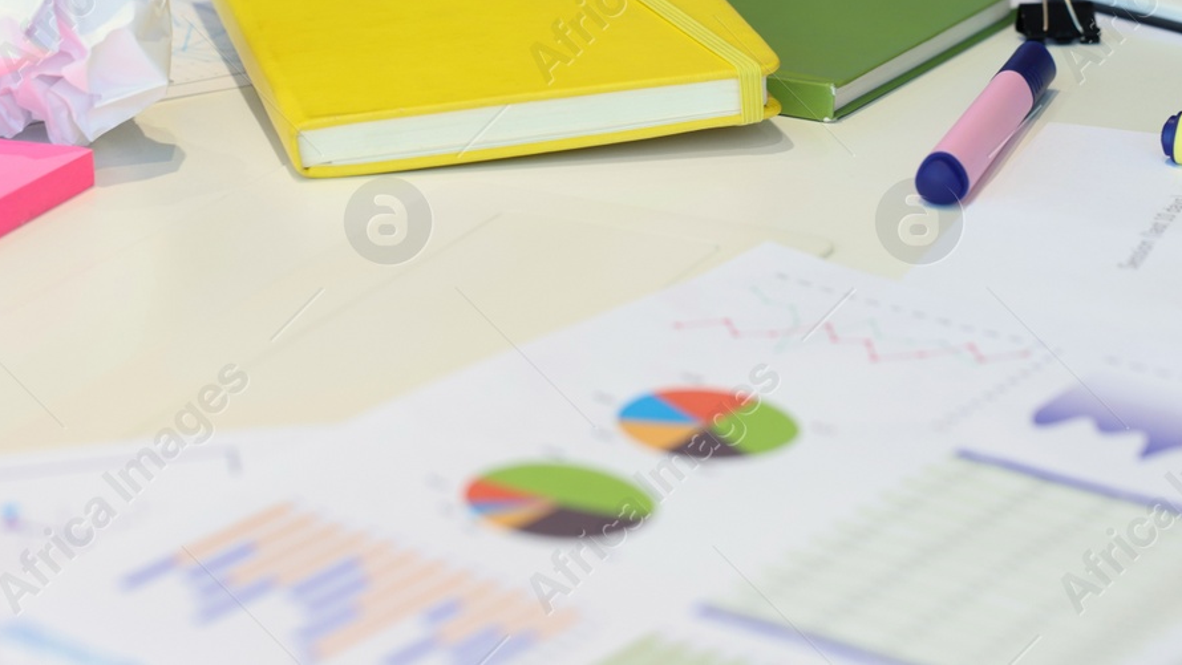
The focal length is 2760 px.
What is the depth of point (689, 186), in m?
0.819
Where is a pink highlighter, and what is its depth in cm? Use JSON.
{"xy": [984, 126], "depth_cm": 82.8}
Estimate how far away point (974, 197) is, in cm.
81.4
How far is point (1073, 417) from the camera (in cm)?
70.6
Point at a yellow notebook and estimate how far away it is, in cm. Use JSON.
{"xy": [473, 23], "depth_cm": 86.5}
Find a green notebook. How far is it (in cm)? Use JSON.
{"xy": [851, 20], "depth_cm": 91.5}
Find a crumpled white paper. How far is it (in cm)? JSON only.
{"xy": [24, 35], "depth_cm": 82.5}
